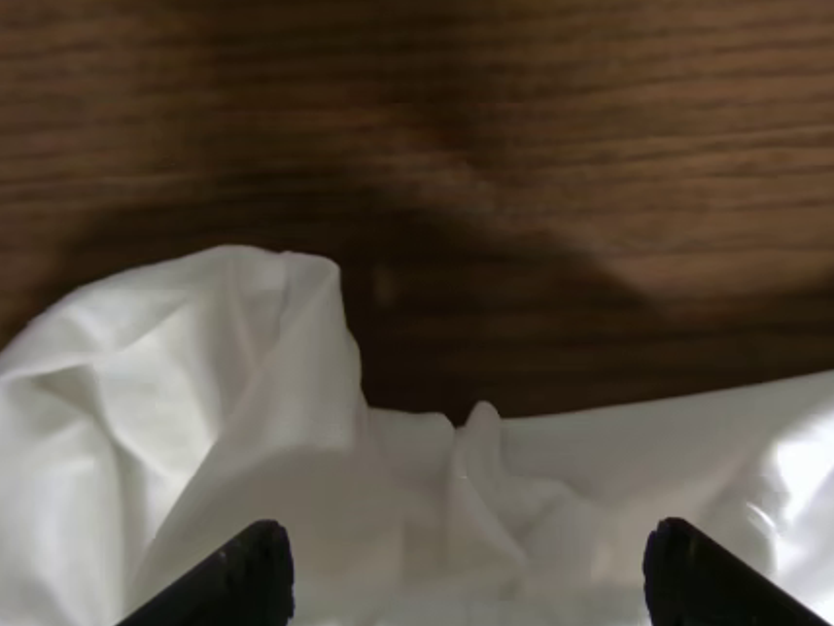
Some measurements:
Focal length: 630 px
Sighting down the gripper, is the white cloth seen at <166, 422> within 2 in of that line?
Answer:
No
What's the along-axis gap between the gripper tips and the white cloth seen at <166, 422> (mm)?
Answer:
50
